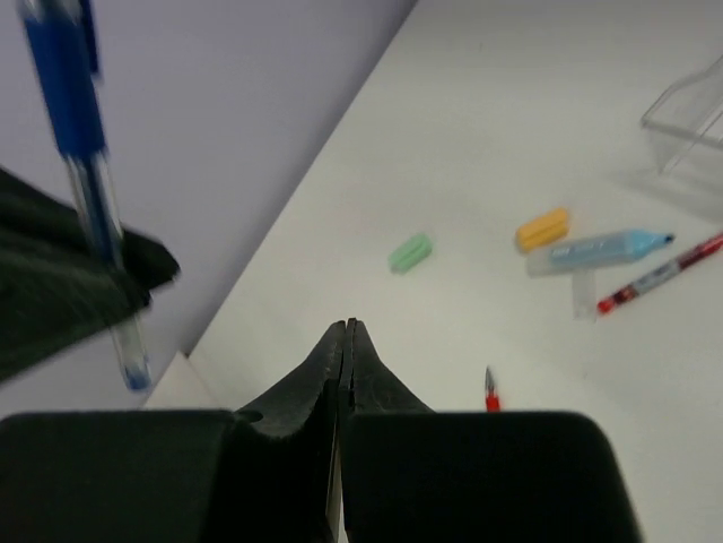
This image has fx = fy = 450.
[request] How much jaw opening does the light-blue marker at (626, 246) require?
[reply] 2.3 centimeters
